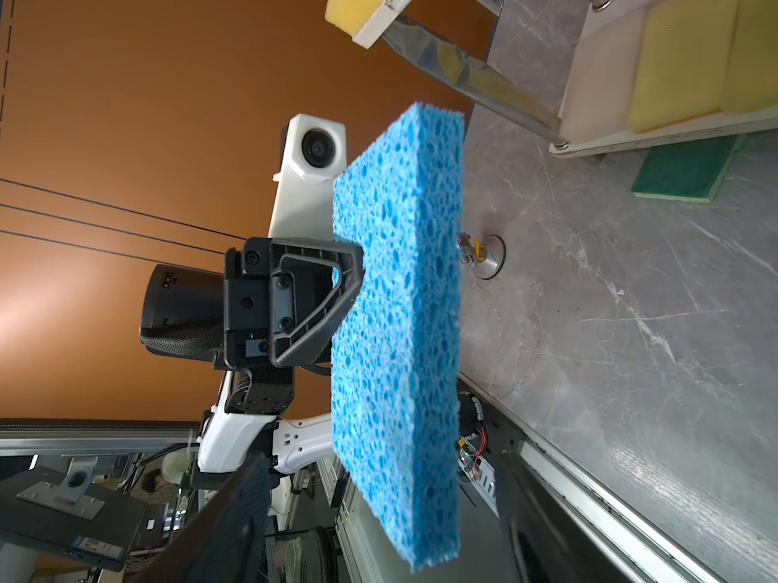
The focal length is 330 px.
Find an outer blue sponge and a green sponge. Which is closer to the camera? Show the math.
Outer blue sponge: pixel (399, 189), depth ≈ 9.9 cm
Green sponge: pixel (684, 168), depth ≈ 33.1 cm
Depths: 9.9 < 33.1
Closer: outer blue sponge
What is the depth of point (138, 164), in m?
0.55
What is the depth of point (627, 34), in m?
0.34
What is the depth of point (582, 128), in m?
0.37
